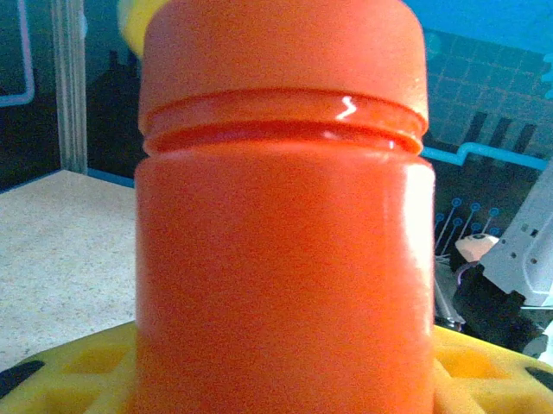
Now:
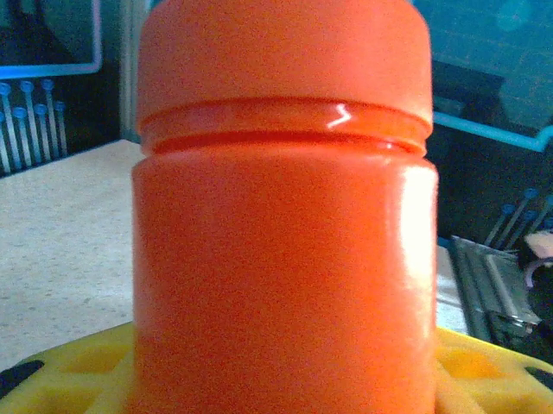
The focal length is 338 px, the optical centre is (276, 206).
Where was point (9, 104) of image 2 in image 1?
out of view
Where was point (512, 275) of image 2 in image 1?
[447, 278]
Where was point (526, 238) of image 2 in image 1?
[455, 243]
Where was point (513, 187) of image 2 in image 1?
[442, 198]
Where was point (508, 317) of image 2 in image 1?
[444, 319]
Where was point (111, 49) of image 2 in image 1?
[45, 78]
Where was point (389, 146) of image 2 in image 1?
moved
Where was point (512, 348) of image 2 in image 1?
hidden
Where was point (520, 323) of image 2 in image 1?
[452, 323]
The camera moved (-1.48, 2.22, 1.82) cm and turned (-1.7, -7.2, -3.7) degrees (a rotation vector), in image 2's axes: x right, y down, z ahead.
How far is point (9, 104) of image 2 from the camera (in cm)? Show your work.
In image 1: out of view, so can't triangulate
Depth ~ 51.5 cm
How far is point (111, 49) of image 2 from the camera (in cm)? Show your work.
In image 1: (45, 78)
Lens distortion: small
With the camera's turn undone = (45, 78) rotated by (1.7, 7.2, 3.7) degrees = (109, 64)
Parallax in y = 64 - 49 = 15 px
Pixels from centre = 64 - 206 = -142 px
Depth = (focal length * move down - pixels from centre * move ahead) / parallax = (338 * 2.22 - (-142) * 1.82) / 15 = (750.36 - (-258.44)) / 15 = 1008.8 / 15 = 67.3 cm
